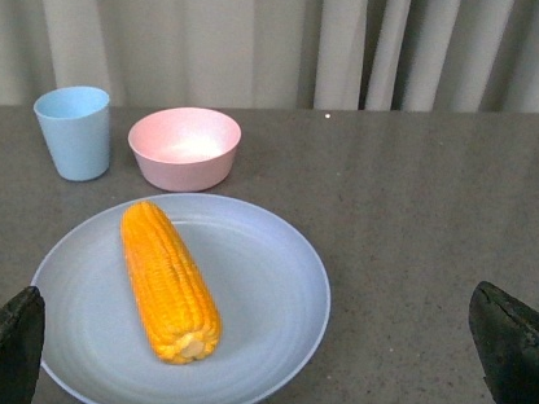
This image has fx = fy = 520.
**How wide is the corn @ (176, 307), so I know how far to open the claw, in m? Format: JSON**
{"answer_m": 0.047}

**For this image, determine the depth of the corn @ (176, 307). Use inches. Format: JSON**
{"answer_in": 13.6}

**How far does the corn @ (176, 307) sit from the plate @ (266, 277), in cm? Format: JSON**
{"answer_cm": 10.5}

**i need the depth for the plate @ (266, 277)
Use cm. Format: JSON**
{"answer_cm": 42.6}

